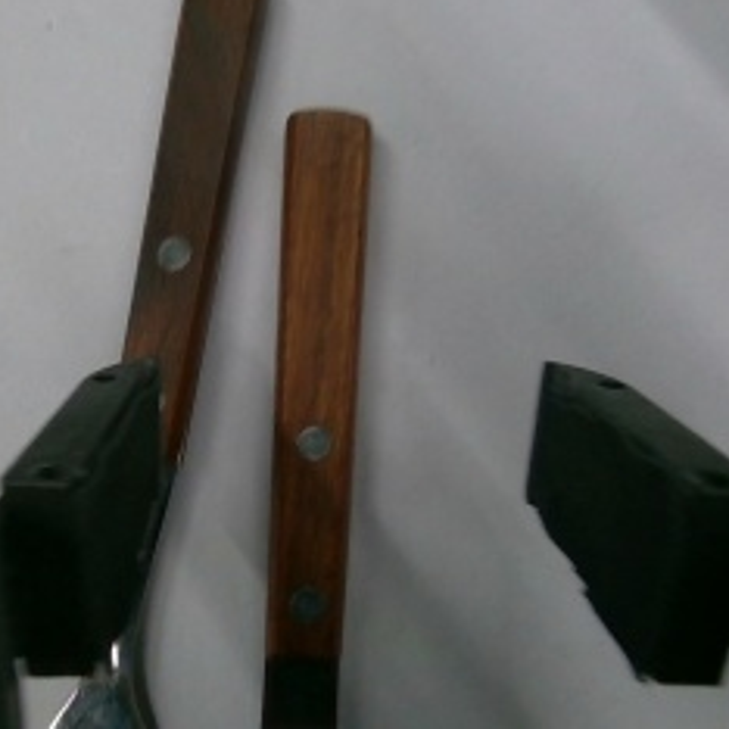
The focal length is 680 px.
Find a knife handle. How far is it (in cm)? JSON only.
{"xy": [319, 369], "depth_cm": 11.7}
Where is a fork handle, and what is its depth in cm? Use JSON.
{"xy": [194, 216], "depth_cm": 12.3}
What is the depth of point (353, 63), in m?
0.136
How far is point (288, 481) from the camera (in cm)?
11.6
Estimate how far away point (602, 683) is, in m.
0.117
